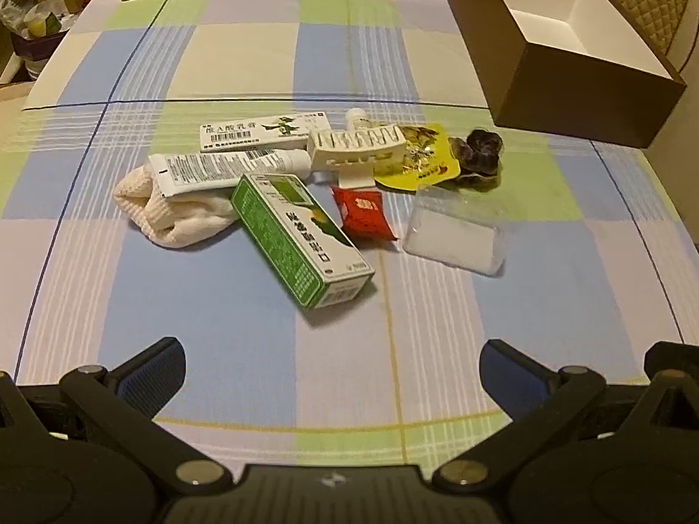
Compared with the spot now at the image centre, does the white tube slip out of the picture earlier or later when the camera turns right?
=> earlier
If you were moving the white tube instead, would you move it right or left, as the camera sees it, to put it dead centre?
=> right
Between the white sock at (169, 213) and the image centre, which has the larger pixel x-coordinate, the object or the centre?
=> the centre
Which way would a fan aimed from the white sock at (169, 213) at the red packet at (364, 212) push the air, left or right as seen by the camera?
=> right
